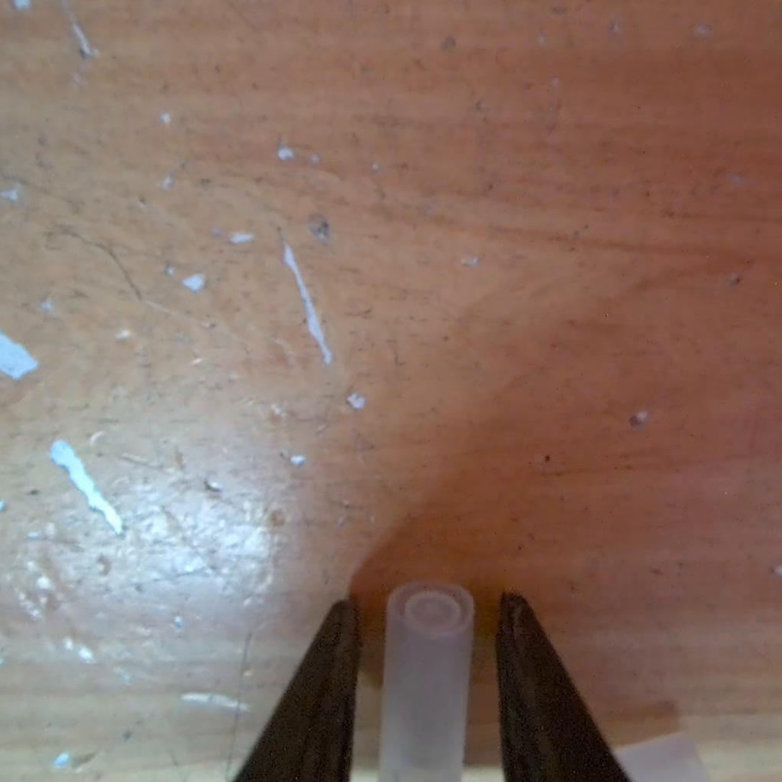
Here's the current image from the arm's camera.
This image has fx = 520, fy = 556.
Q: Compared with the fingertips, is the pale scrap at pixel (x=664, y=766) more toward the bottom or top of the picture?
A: Bottom
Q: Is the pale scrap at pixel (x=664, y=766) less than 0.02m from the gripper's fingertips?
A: No
